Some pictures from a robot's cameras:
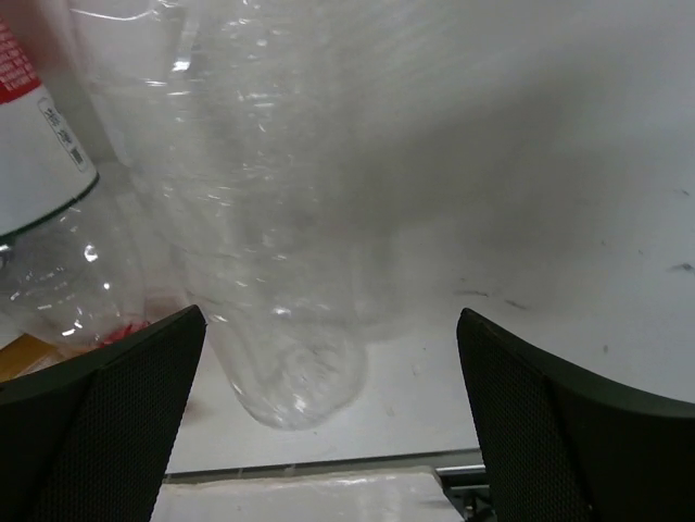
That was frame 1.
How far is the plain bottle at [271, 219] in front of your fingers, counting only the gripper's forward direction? The fingertips would draw even with the plain bottle at [271, 219] after a forward move of 0.055 m.
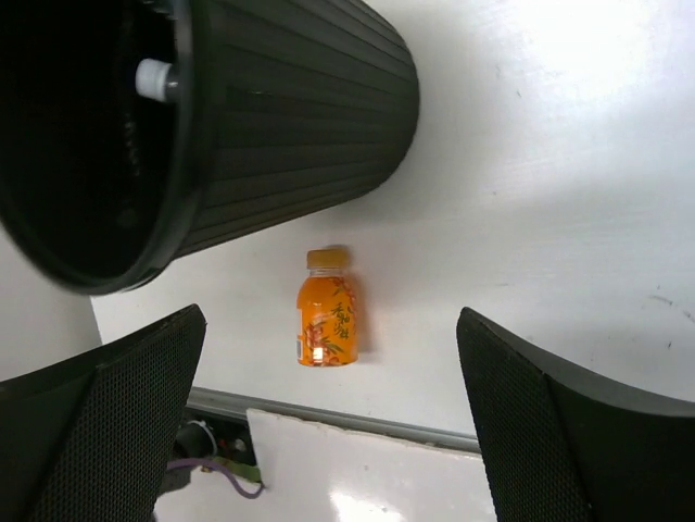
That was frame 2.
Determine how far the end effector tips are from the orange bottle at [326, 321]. From the end effector fingertips to the orange bottle at [326, 321] it is 0.272 m.
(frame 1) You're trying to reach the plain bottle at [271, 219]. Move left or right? To reach the plain bottle at [271, 219], the hand has to go left.
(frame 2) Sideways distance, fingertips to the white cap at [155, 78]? With respect to the gripper tips, the lateral displacement of the white cap at [155, 78] is 0.152 m left.
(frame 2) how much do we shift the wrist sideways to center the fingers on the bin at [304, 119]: The arm's lateral step to align the jaws with the bin at [304, 119] is 0.017 m left.
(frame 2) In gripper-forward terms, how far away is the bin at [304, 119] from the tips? For the fingertips to be even with the bin at [304, 119], the arm must advance 0.118 m.
